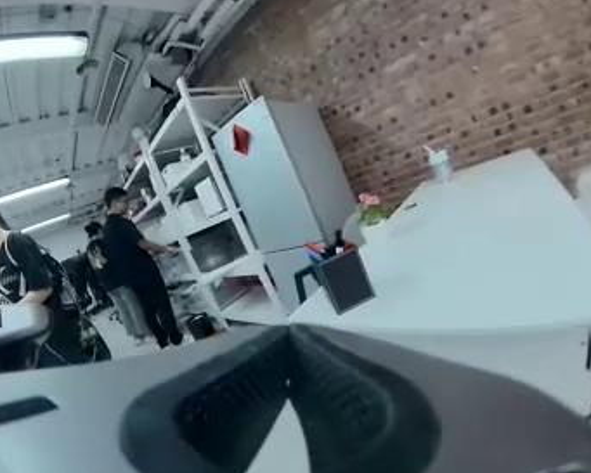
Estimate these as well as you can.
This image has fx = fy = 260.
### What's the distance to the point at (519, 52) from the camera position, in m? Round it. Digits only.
0.90

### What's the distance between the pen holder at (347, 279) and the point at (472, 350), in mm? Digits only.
258

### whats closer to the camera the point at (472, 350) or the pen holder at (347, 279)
point at (472, 350)

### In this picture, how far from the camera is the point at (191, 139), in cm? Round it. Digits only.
234

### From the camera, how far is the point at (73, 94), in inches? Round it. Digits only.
78

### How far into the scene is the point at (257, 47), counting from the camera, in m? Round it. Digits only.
1.79

